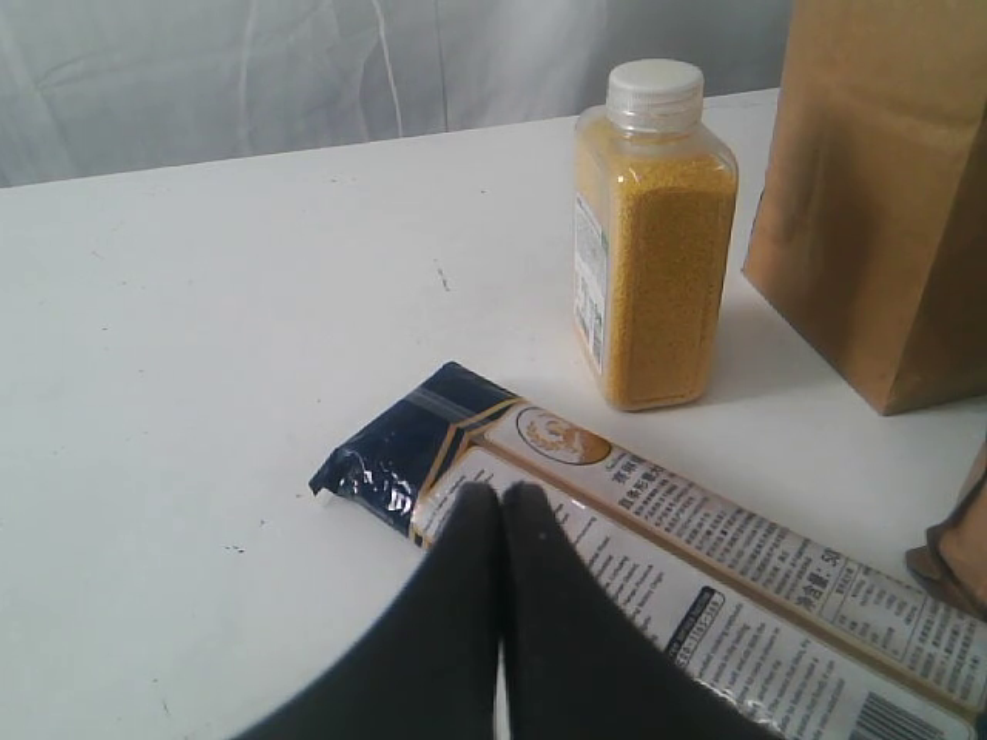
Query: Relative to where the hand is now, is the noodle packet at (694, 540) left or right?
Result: right
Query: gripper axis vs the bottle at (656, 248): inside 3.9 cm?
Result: no
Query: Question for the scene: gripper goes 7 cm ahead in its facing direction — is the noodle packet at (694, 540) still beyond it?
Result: yes
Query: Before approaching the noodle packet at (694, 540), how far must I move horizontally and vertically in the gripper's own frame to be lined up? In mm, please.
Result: 71 mm right, 92 mm down
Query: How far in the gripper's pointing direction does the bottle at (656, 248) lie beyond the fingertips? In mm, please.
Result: 212 mm
